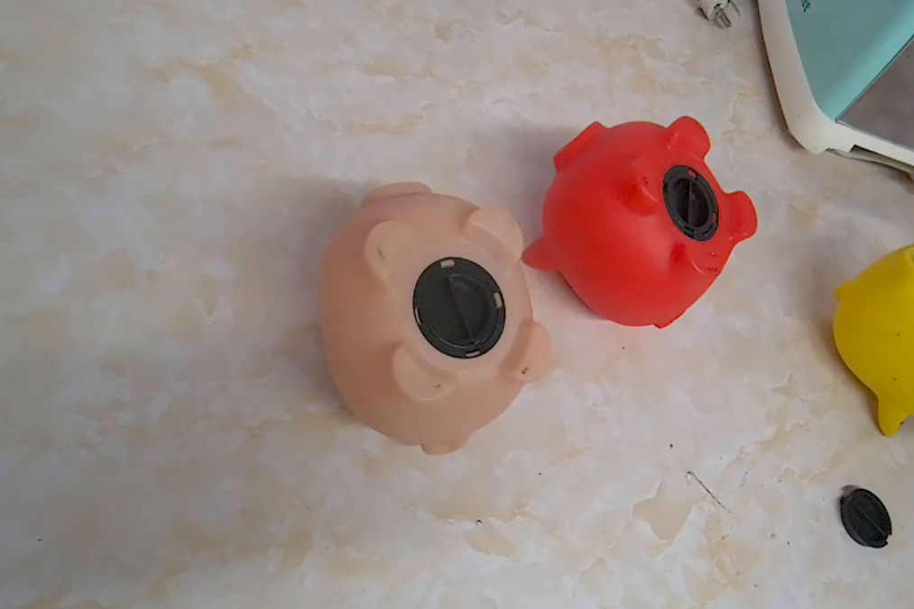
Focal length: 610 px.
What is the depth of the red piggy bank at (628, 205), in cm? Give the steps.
Physical size ≈ 11.4 cm
Edges: (561, 150), (715, 278)
Size in the image = √((715 - 561)² + (278 - 150)²) = 200 px
Depth = focal length · physical size / size in the image = 610 · 11.4 / 200 = 34.8 cm
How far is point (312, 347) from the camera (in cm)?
33.8
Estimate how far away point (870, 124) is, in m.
0.53
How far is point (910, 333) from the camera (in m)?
0.40
